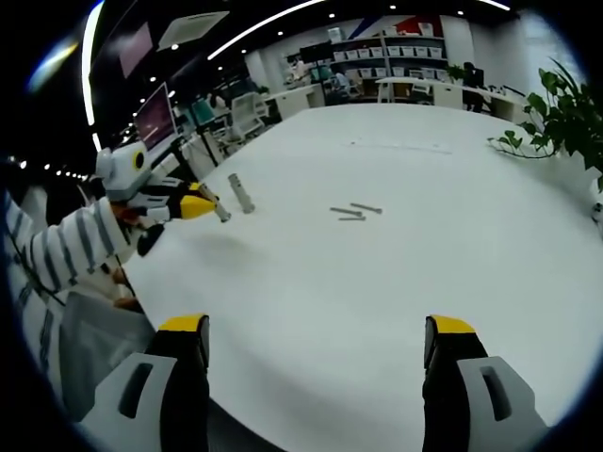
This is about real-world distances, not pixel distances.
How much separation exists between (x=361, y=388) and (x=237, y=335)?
0.479 feet

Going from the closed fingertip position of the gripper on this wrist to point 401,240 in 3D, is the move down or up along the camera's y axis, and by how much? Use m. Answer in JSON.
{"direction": "up", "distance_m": 0.049}

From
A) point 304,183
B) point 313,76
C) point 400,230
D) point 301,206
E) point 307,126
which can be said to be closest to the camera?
point 400,230

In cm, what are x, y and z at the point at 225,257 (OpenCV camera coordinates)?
(-13.6, 4.3, 29.8)

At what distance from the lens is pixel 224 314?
0.735 ft

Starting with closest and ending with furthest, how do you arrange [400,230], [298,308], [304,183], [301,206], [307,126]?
[298,308] < [400,230] < [301,206] < [304,183] < [307,126]

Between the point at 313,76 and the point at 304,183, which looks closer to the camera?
the point at 304,183

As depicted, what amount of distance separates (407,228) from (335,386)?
21.1 centimetres

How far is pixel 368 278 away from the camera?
8.43 inches

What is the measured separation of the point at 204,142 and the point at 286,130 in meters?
1.394

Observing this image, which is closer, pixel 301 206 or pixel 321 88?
pixel 301 206

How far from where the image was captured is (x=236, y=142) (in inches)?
87.82

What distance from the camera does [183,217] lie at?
22.3 cm

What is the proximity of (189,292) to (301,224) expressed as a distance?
0.211 meters

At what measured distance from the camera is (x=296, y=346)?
179 mm

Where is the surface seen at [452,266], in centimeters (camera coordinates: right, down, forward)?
(16.6, 4.2, 18.9)

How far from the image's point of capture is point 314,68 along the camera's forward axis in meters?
2.889

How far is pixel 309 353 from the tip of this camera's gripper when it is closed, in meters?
0.074

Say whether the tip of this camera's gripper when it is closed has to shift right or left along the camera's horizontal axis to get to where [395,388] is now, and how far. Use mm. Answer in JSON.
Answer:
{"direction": "right", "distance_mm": 70}

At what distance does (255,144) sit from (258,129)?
77.79 inches

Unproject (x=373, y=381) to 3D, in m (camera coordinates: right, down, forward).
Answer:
(0.056, 0.135, 0.134)

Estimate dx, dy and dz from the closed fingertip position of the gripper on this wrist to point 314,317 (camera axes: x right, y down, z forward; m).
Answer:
(0.000, 0.030, 0.072)

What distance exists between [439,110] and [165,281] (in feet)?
3.625

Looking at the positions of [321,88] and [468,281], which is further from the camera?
[321,88]

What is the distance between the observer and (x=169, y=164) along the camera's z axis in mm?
1568

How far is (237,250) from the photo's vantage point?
0.996ft

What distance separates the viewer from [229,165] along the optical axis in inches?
24.67
